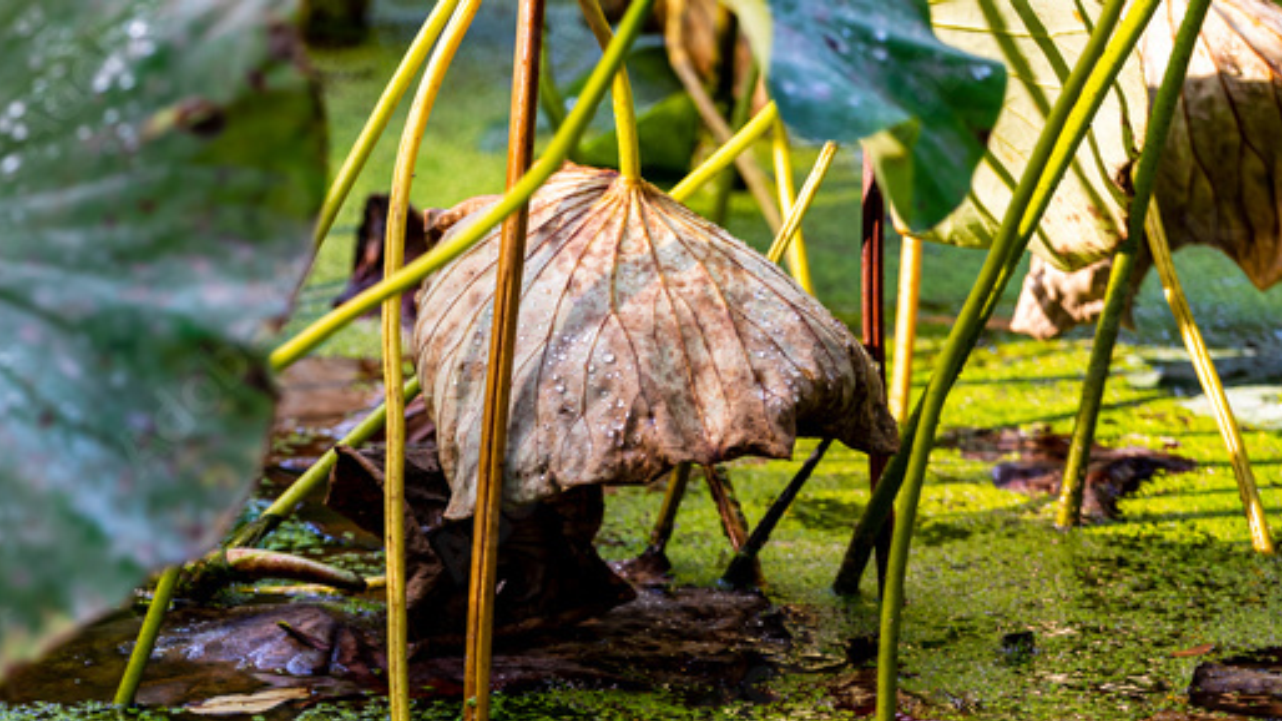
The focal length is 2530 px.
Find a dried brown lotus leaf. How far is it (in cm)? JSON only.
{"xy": [637, 350], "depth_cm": 130.4}
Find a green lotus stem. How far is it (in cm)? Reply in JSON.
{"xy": [1210, 387], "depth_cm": 157.8}
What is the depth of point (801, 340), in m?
1.31
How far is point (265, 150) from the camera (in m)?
0.97
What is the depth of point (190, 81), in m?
0.97
